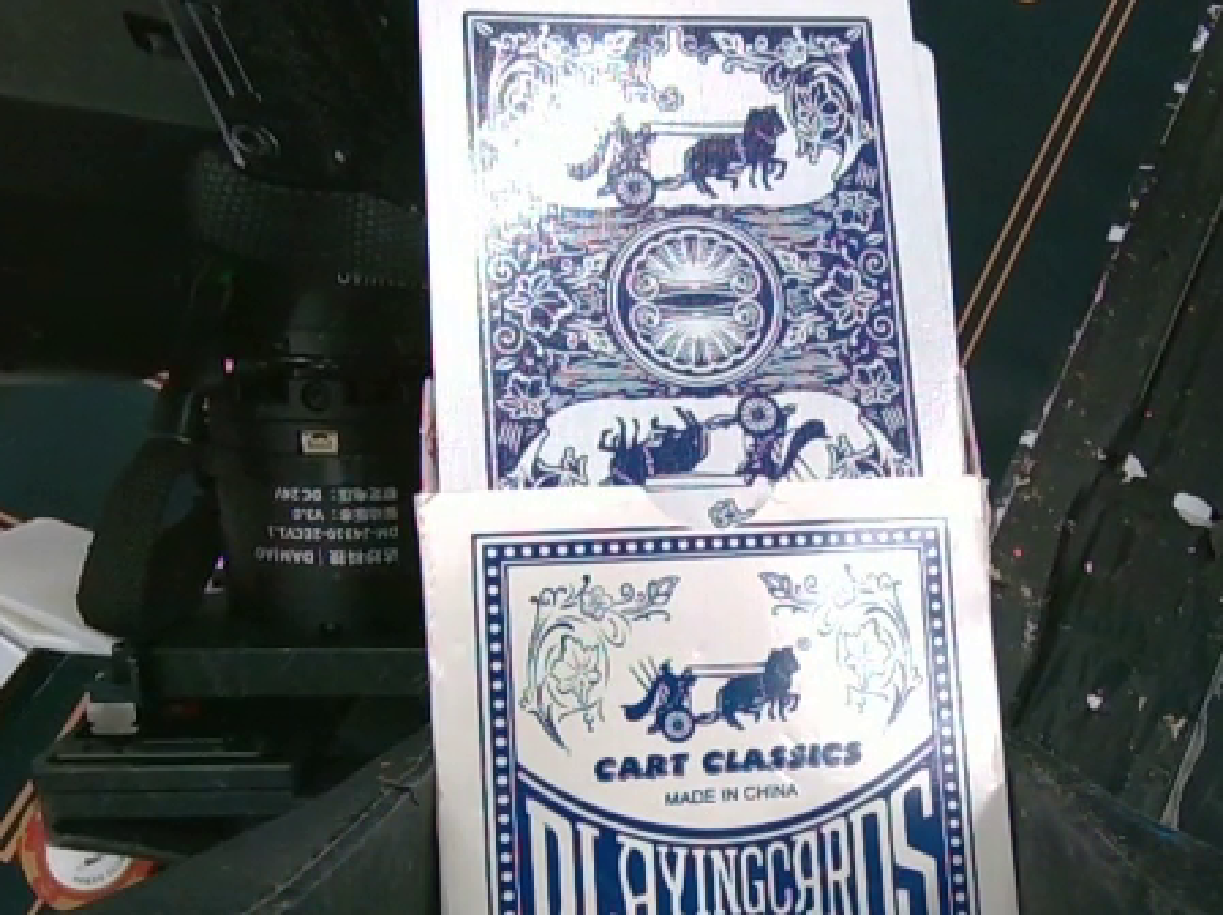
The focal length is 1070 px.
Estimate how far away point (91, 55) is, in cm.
15.6
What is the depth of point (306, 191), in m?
0.176
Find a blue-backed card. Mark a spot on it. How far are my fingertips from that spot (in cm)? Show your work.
Where the fingertips would meet: pixel (734, 744), depth ≈ 14.9 cm
Blue-backed card: pixel (693, 276), depth ≈ 13.1 cm
Ahead = object depth − fingertip depth = 13.1 − 14.9 = -1.8 cm
Right of the fingertips ≈ -0.5 cm
Down from the fingertips ≈ -6.0 cm
Distance = √(ahead² + right² + down²) = √((-1.8)² + (-0.5)² + (-6.0)²) = 6.3 cm
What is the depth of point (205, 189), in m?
0.170
